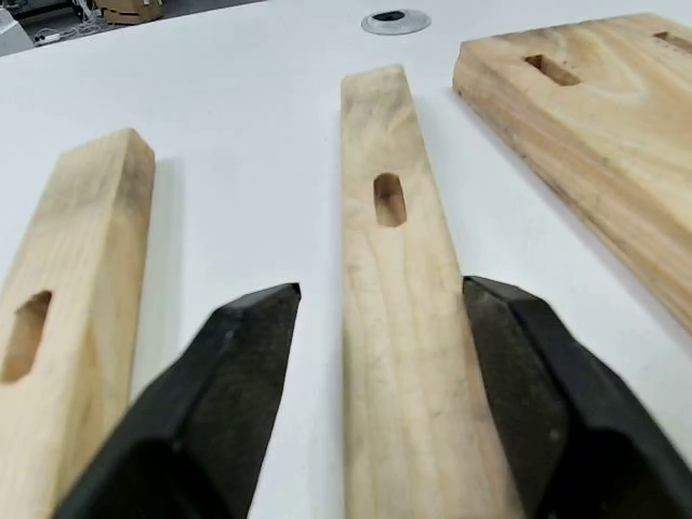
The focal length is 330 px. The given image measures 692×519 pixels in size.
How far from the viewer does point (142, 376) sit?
0.121m

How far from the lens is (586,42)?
19.0 centimetres

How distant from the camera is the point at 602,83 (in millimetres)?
161

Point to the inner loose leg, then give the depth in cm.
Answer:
(388,270), 11.3 cm

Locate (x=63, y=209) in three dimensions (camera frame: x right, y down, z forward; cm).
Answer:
(-13.6, -3.1, 15.0)

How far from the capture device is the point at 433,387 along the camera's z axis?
8.9 cm

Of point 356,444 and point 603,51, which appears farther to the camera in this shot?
point 603,51

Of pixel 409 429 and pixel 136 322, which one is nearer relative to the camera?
pixel 409 429

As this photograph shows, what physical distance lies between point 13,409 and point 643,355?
0.650 feet

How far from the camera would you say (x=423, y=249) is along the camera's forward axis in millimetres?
117

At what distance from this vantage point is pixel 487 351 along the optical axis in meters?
0.079

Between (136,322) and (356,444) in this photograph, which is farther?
(136,322)

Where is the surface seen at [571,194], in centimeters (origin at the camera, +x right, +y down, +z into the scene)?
(9.6, -3.7, 14.9)

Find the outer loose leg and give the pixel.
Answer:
[77, 291]

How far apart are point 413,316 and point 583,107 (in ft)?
0.440

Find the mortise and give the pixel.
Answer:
(388, 199)

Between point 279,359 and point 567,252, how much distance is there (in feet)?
0.413

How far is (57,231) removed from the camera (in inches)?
5.53

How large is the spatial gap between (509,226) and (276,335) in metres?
0.121

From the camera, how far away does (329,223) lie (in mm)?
163
